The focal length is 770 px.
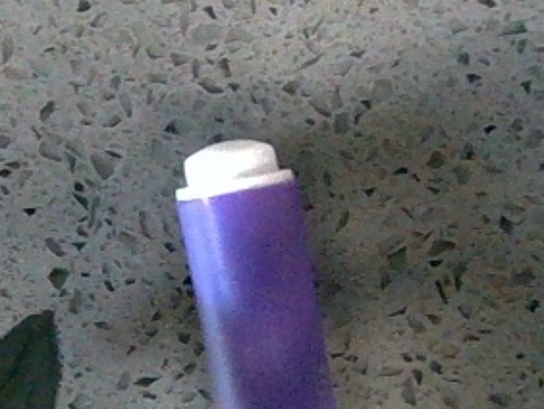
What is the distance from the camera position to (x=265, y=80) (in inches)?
4.18

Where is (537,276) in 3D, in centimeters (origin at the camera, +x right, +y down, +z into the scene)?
(3.6, 1.0, 10.6)

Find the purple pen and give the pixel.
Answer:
(267, 388)

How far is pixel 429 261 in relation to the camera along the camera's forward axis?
10.6 centimetres

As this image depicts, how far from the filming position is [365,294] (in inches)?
4.19

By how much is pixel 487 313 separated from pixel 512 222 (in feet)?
0.042

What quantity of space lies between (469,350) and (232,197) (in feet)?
0.130

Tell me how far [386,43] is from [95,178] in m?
0.044

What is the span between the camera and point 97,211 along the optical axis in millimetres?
107

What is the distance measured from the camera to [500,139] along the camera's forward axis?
10.5cm

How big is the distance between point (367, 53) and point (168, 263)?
4.0cm

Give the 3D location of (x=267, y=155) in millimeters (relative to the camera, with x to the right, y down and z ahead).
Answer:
(-1, -6, 98)

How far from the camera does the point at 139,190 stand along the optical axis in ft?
0.351

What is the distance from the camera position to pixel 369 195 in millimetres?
106

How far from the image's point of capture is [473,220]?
0.106 metres
